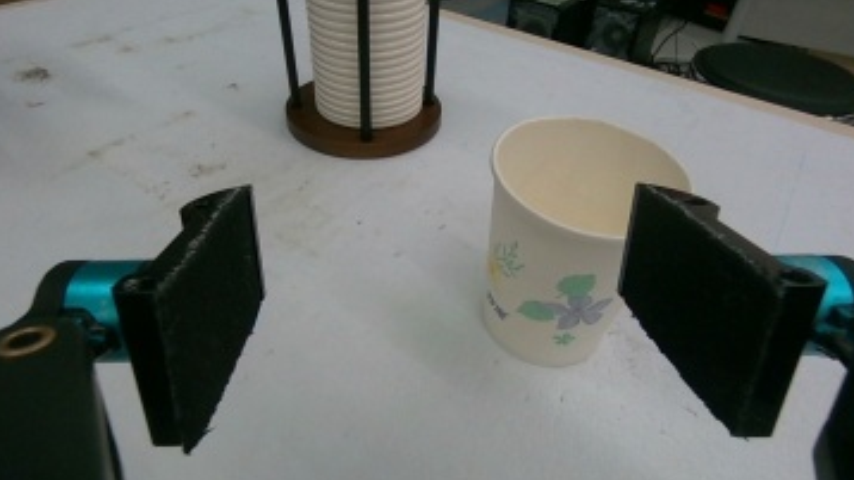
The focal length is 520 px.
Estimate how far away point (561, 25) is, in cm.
154.3
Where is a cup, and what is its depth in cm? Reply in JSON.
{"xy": [571, 163], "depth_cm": 21.3}
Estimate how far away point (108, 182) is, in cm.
29.9
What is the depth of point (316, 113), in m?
0.346
